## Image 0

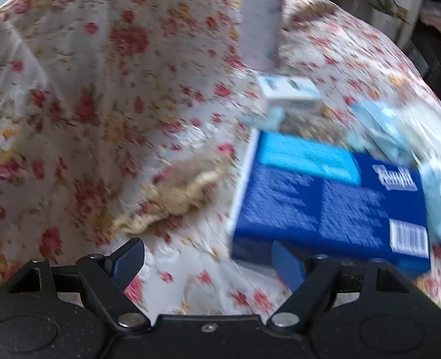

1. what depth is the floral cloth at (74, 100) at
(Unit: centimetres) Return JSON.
{"estimate_cm": 17.1}
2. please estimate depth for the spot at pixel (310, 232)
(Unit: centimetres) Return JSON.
{"estimate_cm": 15.2}
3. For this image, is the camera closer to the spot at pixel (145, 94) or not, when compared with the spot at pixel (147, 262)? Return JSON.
{"estimate": false}
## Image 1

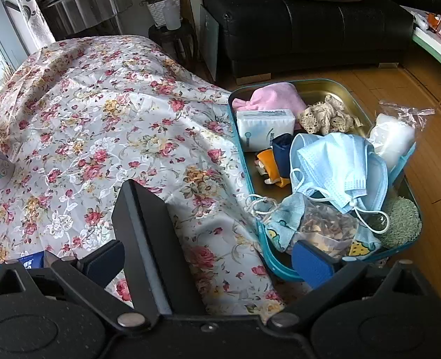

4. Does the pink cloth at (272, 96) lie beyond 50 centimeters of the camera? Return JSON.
{"estimate": false}
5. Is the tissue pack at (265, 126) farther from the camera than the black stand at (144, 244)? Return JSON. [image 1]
{"estimate": true}
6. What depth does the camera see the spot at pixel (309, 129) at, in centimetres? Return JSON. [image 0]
{"estimate_cm": 21.8}
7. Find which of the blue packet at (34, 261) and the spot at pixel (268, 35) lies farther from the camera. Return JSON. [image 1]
{"estimate": "spot at pixel (268, 35)"}
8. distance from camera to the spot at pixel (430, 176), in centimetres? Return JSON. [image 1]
{"estimate_cm": 69.0}
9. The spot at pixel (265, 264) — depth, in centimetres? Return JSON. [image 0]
{"estimate_cm": 18.7}
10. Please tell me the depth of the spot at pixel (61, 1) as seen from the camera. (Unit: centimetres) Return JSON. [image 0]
{"estimate_cm": 15.1}
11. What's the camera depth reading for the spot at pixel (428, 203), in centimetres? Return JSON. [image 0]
{"estimate_cm": 16.5}
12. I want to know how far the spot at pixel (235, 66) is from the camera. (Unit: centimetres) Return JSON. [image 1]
{"estimate_cm": 94.1}
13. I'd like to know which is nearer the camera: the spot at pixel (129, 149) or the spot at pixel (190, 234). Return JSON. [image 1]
{"estimate": "spot at pixel (190, 234)"}
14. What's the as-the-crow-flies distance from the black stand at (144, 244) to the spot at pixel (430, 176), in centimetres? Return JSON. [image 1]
{"estimate_cm": 93.3}
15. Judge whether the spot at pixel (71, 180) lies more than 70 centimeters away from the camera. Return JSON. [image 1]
{"estimate": false}
